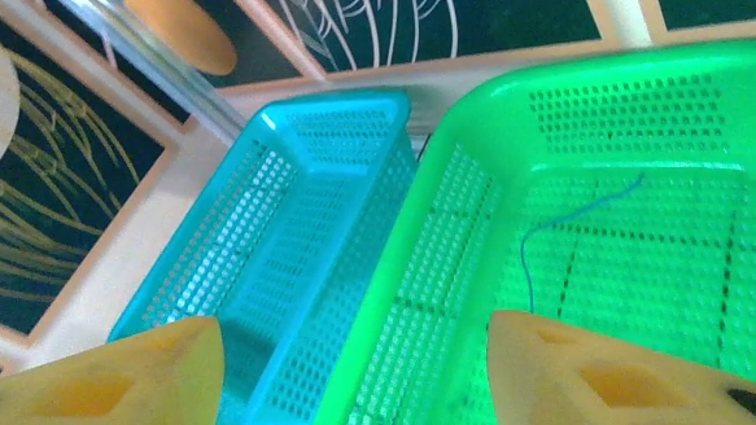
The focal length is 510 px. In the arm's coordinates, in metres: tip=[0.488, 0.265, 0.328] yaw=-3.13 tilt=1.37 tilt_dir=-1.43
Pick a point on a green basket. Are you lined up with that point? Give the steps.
Green basket: pixel (614, 162)
Going straight down, the gripper lands: below the image
Error right in the image ≈ 0.077 m
Error up in the image ≈ 0.272 m
Image right, in the arm's axes = (cos(yaw), sin(yaw)) = (cos(-3.13), sin(-3.13)) = (-1.000, -0.012)
Image up, in the arm's axes = (-sin(yaw), cos(yaw)) = (0.012, -1.000)
Move = error right × image right + error up × image up = 0.077 × (-1.000, -0.012) + 0.272 × (0.012, -1.000) = (-0.074, -0.273) m
Target = tip + move = (0.488, 0.265) + (-0.074, -0.273) = (0.414, -0.008) m
Length of the move = √((-0.074)² + (-0.273)²) = 0.283 m
Lined up (within 0.02 m)? 0.283 ≥ 0.02, so no
